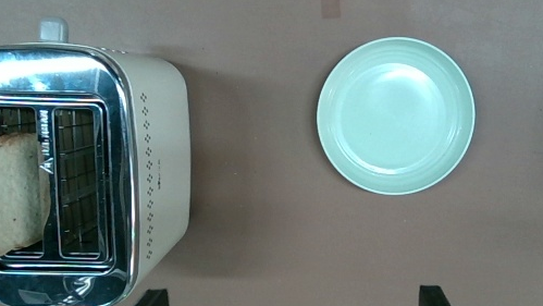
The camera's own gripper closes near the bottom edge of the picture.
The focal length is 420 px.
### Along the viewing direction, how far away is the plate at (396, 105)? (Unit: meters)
0.547m

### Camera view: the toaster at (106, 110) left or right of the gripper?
Left

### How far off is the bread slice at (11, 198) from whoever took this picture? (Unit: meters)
0.366m

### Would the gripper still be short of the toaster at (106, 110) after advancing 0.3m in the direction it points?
No

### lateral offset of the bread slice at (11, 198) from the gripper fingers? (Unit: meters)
Left: 0.263m

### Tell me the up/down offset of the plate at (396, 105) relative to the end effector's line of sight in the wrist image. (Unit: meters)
Up: 0.070m

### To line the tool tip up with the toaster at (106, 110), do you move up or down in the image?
Up

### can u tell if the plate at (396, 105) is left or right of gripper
Right

